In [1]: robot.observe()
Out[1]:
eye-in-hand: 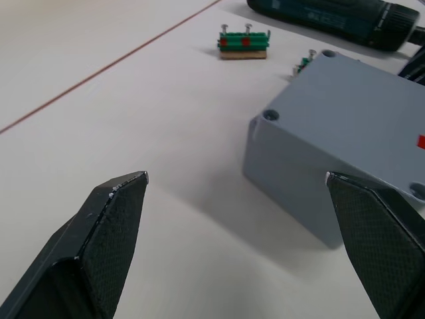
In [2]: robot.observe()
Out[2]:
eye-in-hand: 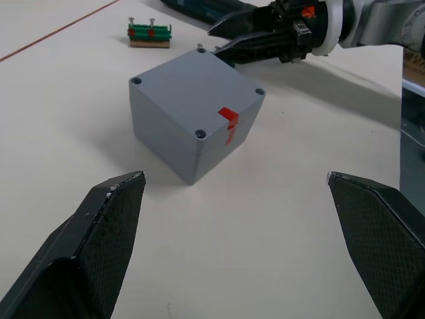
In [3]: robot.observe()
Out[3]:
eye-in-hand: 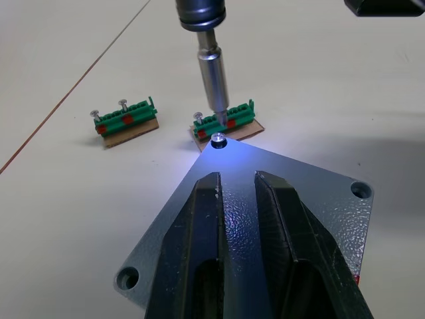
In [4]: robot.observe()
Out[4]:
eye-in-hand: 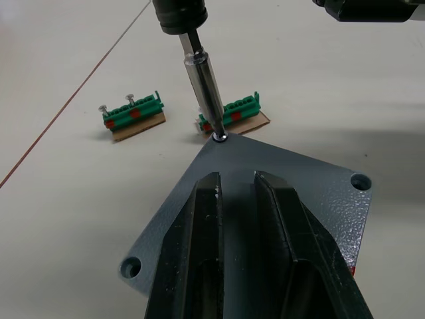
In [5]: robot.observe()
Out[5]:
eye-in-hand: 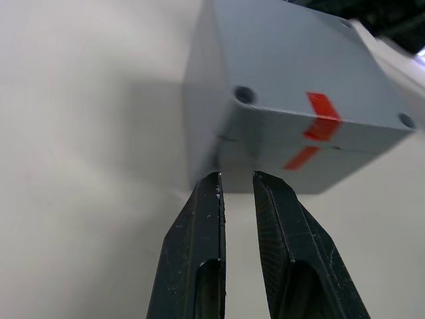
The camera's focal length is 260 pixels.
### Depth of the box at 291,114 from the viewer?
Roughly 8.3 cm.

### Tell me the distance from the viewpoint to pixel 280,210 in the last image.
Roughly 6.9 cm.

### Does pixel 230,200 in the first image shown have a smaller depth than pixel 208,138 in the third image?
Yes.

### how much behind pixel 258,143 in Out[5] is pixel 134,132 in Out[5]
Roughly 4.0 cm.

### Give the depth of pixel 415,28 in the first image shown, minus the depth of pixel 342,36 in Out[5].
12.2 cm.

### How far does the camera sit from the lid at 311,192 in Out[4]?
Roughly 10.2 cm.

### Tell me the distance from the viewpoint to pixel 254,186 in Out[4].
Roughly 10.4 cm.

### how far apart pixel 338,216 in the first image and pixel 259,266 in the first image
Roughly 6.2 cm.

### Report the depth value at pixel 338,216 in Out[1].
Roughly 9.2 cm.

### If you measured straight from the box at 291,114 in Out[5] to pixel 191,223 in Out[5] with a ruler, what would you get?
Roughly 4.6 cm.

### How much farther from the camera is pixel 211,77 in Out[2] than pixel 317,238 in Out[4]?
13.4 cm.

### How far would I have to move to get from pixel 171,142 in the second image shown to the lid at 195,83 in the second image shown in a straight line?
Roughly 4.7 cm.

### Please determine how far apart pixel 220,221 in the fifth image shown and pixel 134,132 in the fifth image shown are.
Roughly 8.5 cm.

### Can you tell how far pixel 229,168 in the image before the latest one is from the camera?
Roughly 11.4 cm.

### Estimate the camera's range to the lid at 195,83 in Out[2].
Roughly 19.4 cm.

